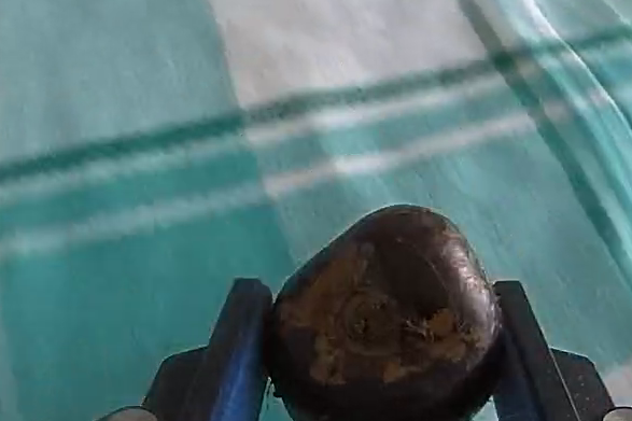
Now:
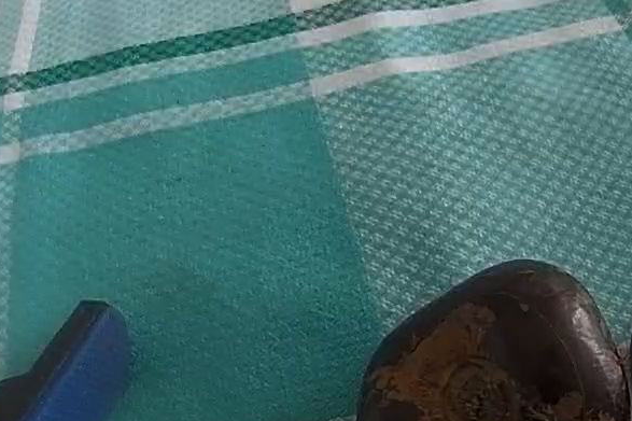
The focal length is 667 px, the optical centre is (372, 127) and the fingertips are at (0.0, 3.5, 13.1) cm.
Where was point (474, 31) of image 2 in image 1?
[407, 131]
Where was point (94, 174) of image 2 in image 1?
[78, 277]
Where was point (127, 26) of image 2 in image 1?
[83, 118]
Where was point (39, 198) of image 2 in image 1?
[28, 300]
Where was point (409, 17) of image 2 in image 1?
[346, 115]
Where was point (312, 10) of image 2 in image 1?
[258, 106]
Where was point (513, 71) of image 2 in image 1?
[443, 173]
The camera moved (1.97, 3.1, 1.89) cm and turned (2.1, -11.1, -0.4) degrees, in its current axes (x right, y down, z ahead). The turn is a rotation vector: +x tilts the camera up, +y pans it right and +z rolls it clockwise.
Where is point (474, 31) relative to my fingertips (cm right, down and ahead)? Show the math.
Match in image 1: (407, 131)
Lens distortion: small
Corrected for the turn = (407, 131) rotated by (-2.1, 11.1, 0.4) degrees = (540, 157)
Parallax in y = 157 - 31 = 126 px
Pixels from centre = 157 - 127 = 30 px
Depth = (focal length * move down - pixels from centre * move ahead) / parallax = (667 * 3.1 - 30 * 1.89) / 126 = (2067.7 - 56.7) / 126 = 2011 / 126 = 16.0 cm
Right of the camera = (x - centre x) * depth / focal length = (474 - 372) * 16.0 / 667 = 2.4 cm
Down from the camera = (y - centre y) * depth / focal length = (31 - 127) * 16.0 / 667 = -2.3 cm
From the fingertips = (right, down, depth) - fingertips = (2.4, -2.3, 16.0) - (0.0, 3.5, 13.1) = (2.4, -5.8, 2.9) cm
If I closed now, would that point be between the fingertips? no
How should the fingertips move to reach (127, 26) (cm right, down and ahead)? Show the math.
Match in image 1: (83, 118)
Lens distortion: large, but it has little effect on this depth
Corrected for the turn = (83, 118) rotated by (-2.1, 11.1, 0.4) degrees = (226, 141)
Parallax in y = 141 - 26 = 115 px
Pixels from centre = 141 - 127 = 14 px
Depth = (focal length * move down - pixels from centre * move ahead) / parallax = (667 * 3.1 - 14 * 1.89) / 115 = (2067.7 - 26.46) / 115 = 2041.24 / 115 = 17.7 cm
Right of the camera ≈ -6.9 cm
Down from the camera ≈ -2.8 cm
From the fingertips = (right, down, depth) - fingertips = (-6.9, -2.8, 17.7) - (0.0, 3.5, 13.1) = (-6.9, -6.3, 4.6) cm
If I closed now, would that point be between the fingertips? no
